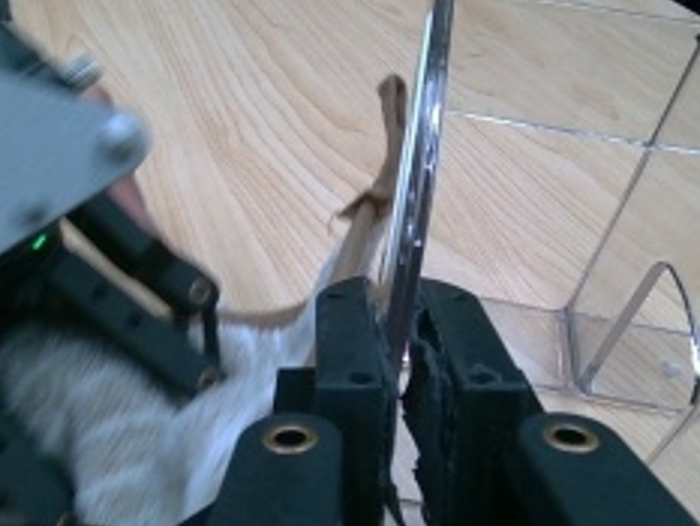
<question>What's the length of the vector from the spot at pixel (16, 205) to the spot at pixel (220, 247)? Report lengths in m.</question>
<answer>about 0.19m</answer>
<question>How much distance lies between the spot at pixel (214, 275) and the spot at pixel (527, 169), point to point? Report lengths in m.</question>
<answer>about 0.18m</answer>
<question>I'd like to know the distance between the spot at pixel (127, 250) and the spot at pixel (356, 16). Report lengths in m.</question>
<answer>about 0.36m</answer>
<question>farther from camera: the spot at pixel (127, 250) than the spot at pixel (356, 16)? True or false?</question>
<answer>false</answer>
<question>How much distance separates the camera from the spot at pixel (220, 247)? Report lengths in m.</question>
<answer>about 0.28m</answer>
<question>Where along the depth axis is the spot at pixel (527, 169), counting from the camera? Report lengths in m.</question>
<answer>about 0.35m</answer>
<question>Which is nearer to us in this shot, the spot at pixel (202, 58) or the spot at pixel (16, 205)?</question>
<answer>the spot at pixel (16, 205)</answer>
